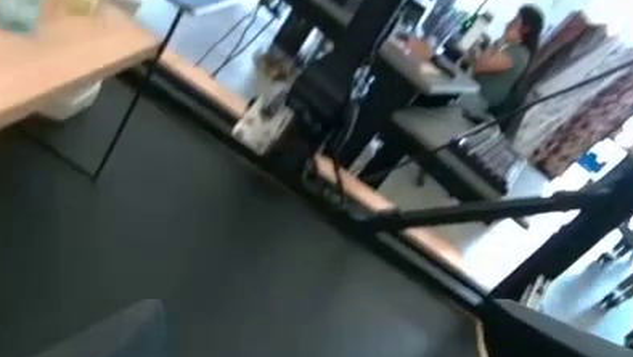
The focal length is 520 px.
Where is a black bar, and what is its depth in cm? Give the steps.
Position in the image: (492, 211)
Edge pixels: (364, 224), (606, 198)
Size in the image = √((606 − 364)² + (224 − 198)²) = 243 px
True size ≈ 29.5 cm
Distance = focal length × true size / size in the image = 520 × 29.5 / 243 = 63.1 cm
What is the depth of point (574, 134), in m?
4.138
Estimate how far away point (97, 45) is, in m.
0.348
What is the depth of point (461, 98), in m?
1.442
